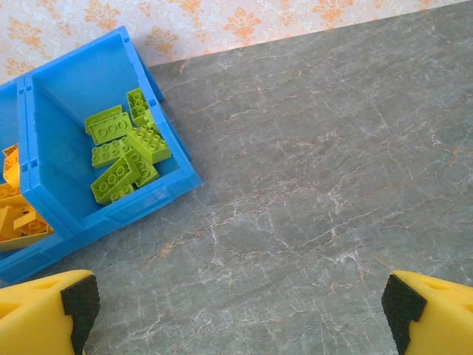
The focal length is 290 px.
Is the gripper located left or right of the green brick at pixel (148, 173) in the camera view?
right
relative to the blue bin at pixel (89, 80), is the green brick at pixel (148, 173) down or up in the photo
down
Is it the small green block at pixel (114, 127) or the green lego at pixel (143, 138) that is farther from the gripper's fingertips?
small green block
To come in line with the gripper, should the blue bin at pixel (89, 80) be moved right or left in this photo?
right
